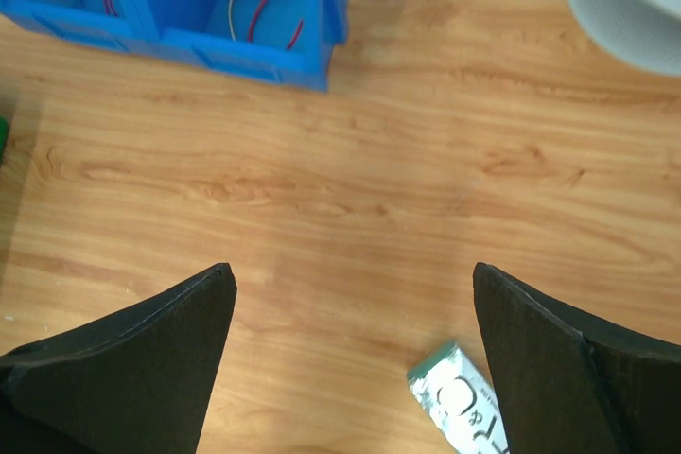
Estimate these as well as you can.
Input: How far are the tips of the gripper jaws from the pale-grey perforated round plastic spool at 672,44? A rough figure will do.
Output: 384 millimeters
Input: to reach the blue bin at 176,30 do the jaws go right?
Output: No
Input: Would a 500 millimeters advance of the TCP along its approach vector fall short of the blue bin?
Output: No
